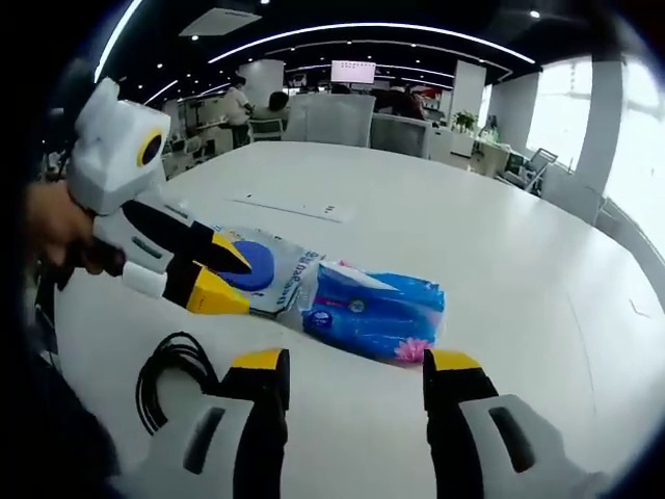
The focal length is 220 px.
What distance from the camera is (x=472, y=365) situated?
75 millimetres

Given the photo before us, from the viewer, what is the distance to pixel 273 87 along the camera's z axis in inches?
138.31

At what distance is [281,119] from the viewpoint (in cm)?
227.2

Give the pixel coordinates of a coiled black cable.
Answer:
(170, 375)

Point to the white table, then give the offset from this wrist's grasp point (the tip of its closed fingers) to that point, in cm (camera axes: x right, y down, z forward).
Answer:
(500, 239), offset (30.7, -8.6, 26.4)

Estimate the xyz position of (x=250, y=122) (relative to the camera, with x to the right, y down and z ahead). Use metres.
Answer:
(-1.295, -1.709, 2.262)

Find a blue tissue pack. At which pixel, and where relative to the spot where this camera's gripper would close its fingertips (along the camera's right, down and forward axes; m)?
[373,307], offset (0.011, -0.002, 0.089)

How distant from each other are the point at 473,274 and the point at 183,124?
579.2 cm

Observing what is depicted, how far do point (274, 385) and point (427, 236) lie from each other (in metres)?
0.354

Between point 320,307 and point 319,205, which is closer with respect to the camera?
point 320,307

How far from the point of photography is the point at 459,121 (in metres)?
2.494

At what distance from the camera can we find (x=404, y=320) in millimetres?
207

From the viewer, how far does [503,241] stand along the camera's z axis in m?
0.388

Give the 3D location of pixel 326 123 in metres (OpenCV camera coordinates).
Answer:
(-0.130, -0.702, 1.027)

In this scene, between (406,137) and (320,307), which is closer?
(320,307)

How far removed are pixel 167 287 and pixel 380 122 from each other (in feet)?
4.656

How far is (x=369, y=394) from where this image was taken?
0.569ft

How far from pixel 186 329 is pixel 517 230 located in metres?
0.680

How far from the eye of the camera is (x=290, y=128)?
1.076 m

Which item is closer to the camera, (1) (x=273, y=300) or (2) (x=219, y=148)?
(1) (x=273, y=300)

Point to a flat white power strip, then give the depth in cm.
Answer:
[291,205], 43.5 cm
